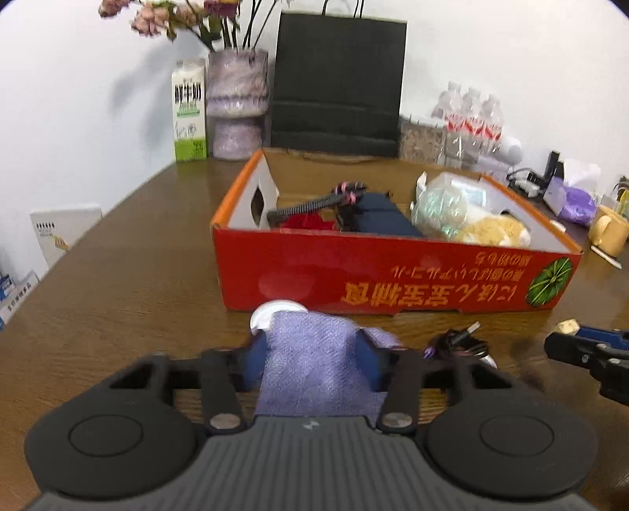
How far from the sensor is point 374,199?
1.110ft

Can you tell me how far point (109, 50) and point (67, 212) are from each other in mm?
559

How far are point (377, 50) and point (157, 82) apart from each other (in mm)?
533

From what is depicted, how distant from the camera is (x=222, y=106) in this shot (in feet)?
1.66

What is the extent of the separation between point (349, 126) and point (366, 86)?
3.67 inches

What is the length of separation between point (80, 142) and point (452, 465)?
1016 mm

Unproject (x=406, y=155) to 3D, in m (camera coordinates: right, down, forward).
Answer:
(0.202, -0.232, 0.580)

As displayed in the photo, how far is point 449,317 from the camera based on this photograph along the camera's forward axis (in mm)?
222

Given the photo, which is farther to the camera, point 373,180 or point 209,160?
point 209,160

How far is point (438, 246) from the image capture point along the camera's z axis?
0.18m

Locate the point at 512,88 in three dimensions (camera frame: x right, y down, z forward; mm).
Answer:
(540, -473, 548)

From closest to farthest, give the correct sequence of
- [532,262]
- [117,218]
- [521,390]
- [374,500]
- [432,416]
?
[374,500], [521,390], [432,416], [532,262], [117,218]

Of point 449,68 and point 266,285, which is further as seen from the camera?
point 449,68

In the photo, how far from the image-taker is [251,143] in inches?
22.74

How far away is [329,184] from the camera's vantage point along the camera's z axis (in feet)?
1.28

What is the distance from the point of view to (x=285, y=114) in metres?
0.53

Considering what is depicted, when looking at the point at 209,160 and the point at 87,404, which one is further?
the point at 209,160

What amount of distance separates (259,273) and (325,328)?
6.3cm

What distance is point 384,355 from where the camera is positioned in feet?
0.33

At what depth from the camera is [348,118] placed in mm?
535

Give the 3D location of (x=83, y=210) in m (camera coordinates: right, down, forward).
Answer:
(-0.756, -0.175, 0.742)

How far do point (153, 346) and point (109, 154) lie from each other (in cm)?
77.0

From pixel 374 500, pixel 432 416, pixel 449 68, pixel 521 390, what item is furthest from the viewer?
pixel 449 68
